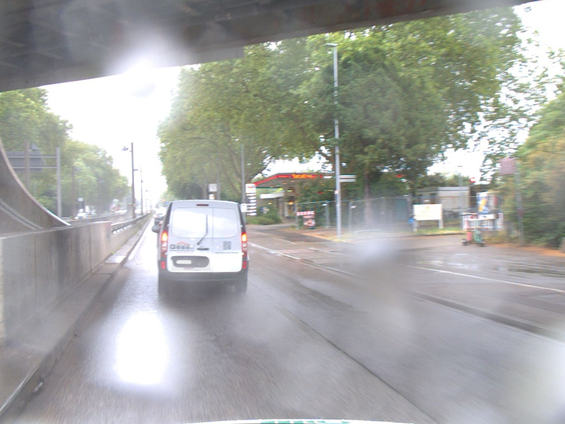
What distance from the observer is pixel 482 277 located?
12.8m

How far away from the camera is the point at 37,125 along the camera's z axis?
59308 millimetres

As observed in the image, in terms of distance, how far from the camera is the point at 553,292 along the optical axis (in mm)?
10143

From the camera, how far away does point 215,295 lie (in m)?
10.8

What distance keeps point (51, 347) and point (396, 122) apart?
26.3 metres

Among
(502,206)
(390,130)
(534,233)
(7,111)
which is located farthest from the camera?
(7,111)

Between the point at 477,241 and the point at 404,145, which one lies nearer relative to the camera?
the point at 477,241

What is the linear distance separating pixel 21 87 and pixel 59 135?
188 ft

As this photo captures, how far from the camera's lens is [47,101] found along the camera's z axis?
66.0 m

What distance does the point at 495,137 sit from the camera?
42474 millimetres

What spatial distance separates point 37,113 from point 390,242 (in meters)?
48.2

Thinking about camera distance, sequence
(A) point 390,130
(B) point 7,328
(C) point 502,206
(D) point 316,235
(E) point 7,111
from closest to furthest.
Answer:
(B) point 7,328, (C) point 502,206, (A) point 390,130, (D) point 316,235, (E) point 7,111

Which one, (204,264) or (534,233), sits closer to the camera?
(204,264)

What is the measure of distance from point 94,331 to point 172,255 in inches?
109

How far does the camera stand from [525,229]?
20.3 m

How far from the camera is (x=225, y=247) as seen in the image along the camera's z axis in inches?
407

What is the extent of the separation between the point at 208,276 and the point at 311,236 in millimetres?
25308

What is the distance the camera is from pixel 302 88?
117 feet

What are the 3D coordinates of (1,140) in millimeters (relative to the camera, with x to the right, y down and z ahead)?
(-8264, -2011, 16653)

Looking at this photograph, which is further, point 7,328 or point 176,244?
point 176,244

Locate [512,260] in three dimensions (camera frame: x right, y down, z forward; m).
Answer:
(6.44, 1.30, 16.03)

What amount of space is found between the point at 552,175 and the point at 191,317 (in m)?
13.4

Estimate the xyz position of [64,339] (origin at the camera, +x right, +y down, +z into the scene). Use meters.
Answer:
(-2.46, 1.37, 6.41)
